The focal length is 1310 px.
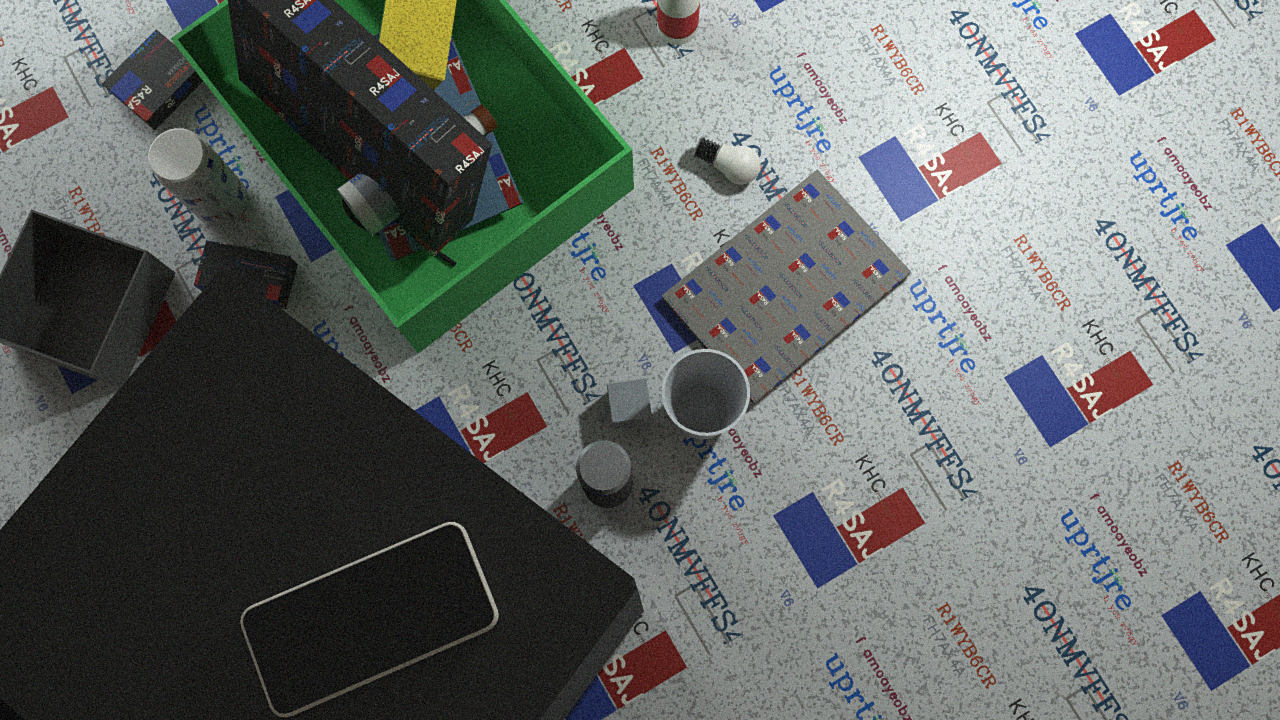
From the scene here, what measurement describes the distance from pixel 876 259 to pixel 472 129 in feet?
1.535

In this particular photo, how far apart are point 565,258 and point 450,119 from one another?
25.6cm

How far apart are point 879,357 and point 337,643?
801mm

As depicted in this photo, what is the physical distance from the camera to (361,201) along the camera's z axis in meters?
1.348

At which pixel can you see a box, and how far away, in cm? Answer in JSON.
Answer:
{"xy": [153, 80], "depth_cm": 146.5}

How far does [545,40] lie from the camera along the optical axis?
1.500m

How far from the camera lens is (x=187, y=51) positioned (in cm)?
140.4

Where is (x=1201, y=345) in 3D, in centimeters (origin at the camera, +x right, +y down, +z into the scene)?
(60.7, -1.6, 141.9)

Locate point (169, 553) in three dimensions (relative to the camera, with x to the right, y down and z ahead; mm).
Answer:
(-283, 116, 789)

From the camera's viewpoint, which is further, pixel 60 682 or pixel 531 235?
pixel 531 235

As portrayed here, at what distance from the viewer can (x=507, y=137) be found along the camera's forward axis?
4.832 ft

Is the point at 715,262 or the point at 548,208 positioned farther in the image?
the point at 715,262

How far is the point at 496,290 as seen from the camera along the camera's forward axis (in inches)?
56.21

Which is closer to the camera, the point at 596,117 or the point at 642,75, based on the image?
the point at 596,117

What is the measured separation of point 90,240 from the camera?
1423 mm

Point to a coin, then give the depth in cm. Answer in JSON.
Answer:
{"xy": [250, 238], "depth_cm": 145.2}

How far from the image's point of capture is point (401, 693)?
770 mm

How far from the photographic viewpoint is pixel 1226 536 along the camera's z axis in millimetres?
1376

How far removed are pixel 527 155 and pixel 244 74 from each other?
0.312m
